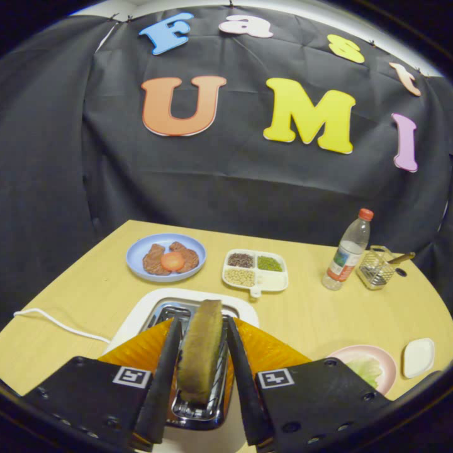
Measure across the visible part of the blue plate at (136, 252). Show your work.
Actual size ≈ 20.0 cm
Edges: (126, 257), (206, 257)
Apparent size = 206 − 126 = 80 px
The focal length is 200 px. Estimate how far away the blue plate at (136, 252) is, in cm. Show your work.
Distance = focal length × actual size / apparent size = 200 × 20.0 / 80 = 50.0 cm
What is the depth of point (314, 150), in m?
0.61
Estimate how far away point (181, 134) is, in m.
0.64
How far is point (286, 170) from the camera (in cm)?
65.6
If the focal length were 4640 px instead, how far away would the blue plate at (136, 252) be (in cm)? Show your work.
Distance = focal length × actual size / apparent size = 4640 × 20.0 / 80 = 1160.0 cm
